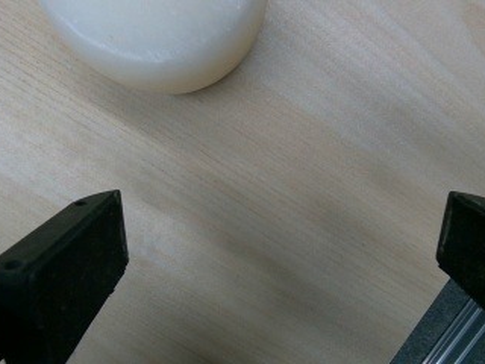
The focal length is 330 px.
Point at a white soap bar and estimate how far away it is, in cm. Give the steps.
Pixel: (152, 37)
Endpoints: (67, 47), (250, 47)
Apparent size = 250 − 67 = 183 px
Real size ≈ 5.2 cm
Distance from the camera = focal length × real size ÷ apparent size = 330 × 5.2 ÷ 183 = 9.4 cm
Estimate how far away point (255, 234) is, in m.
0.131
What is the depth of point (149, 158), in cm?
12.6
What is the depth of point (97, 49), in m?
0.087
